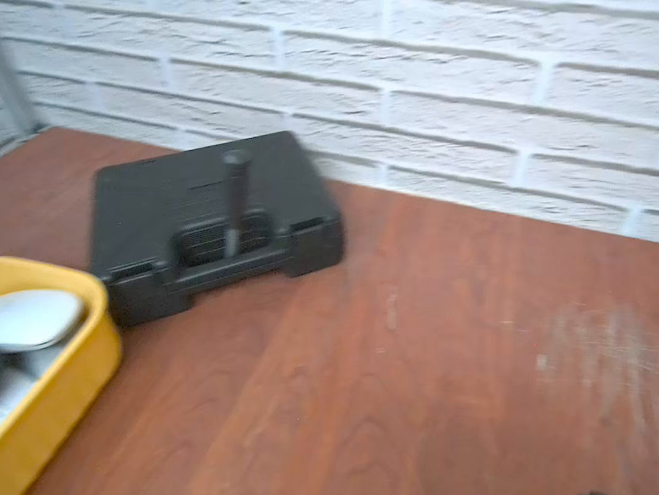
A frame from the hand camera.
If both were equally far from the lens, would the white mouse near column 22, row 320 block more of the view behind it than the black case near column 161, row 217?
no
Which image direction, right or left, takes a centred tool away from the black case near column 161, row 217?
right
